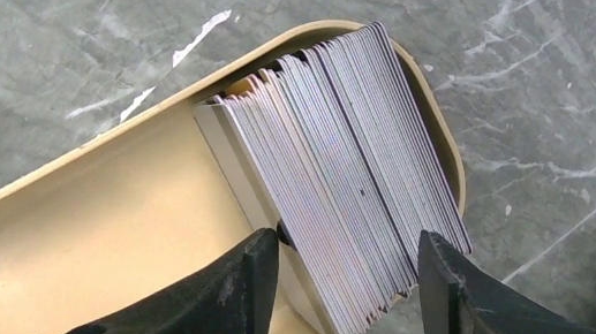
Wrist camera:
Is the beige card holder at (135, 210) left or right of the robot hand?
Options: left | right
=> left
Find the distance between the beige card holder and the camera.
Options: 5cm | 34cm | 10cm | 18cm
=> 18cm
